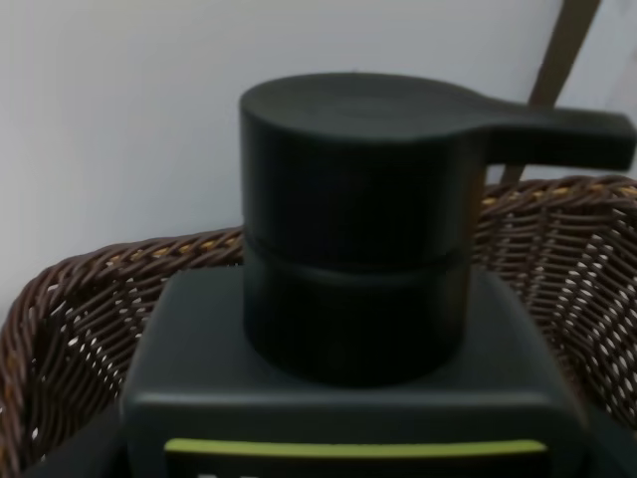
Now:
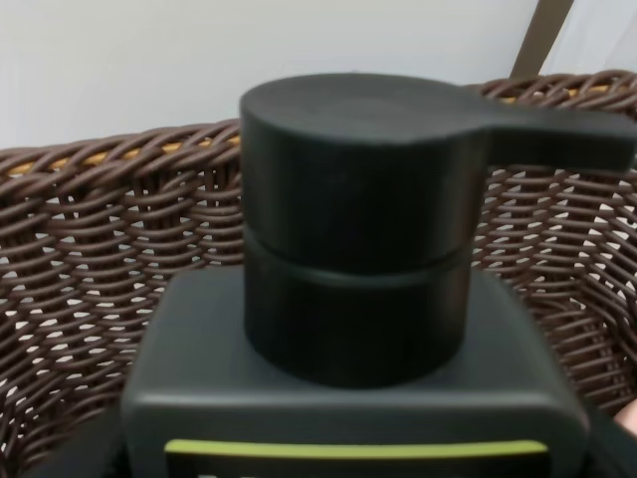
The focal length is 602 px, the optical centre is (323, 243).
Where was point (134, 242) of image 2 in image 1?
hidden
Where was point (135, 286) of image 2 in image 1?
hidden
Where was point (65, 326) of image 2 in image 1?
hidden
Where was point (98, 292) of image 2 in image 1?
hidden
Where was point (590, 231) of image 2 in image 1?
[567, 280]
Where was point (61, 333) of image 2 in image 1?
hidden
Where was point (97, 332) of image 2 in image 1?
hidden
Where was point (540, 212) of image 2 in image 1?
[526, 267]
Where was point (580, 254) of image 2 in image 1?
[561, 297]
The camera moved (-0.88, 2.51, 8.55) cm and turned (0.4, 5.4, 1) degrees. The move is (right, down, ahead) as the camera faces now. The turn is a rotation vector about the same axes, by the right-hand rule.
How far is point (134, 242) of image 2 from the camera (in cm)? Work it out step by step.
Match in image 1: hidden, so can't triangulate
Depth by eye ≈ 20.3 cm
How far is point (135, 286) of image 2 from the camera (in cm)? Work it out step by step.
Match in image 1: hidden, so can't triangulate
Depth by eye ≈ 21.7 cm
